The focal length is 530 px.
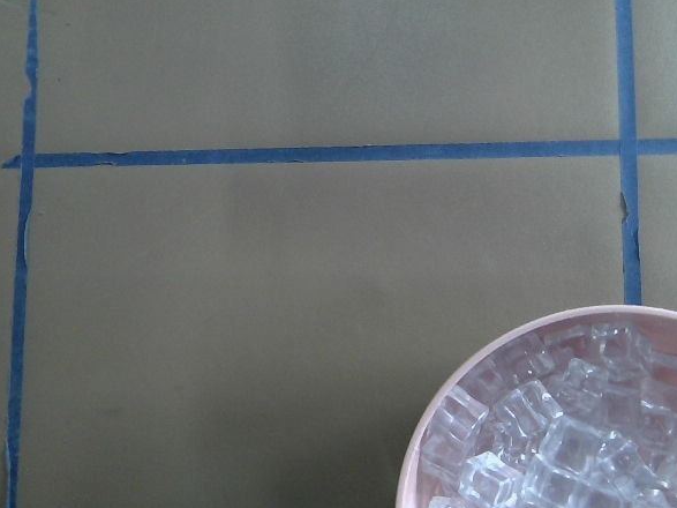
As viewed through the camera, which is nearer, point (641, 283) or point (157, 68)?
point (641, 283)

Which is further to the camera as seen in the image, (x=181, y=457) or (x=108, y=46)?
(x=108, y=46)

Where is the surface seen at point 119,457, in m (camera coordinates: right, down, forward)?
(-0.147, 0.136, 0.356)

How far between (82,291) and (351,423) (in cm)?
20.3

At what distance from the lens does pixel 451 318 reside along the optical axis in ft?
1.123

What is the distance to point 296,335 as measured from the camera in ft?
1.152

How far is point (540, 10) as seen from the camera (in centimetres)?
34.9

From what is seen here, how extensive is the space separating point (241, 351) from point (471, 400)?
0.153m

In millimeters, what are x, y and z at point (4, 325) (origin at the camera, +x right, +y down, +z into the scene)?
(-233, 50, 369)

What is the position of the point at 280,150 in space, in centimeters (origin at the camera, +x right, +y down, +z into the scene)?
(-3.9, -7.0, 36.0)

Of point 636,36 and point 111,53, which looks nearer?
point 636,36

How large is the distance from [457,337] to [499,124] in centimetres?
14.1

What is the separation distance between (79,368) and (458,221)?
27.4 centimetres

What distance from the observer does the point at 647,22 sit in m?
0.343

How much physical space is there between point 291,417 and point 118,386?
0.393ft

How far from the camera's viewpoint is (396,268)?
34.8 cm

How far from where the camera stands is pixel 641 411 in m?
0.278

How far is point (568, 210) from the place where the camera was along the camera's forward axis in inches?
13.39

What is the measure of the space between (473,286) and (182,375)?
0.200 metres

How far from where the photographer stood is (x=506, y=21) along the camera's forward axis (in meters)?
0.351

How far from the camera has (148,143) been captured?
36.8 centimetres
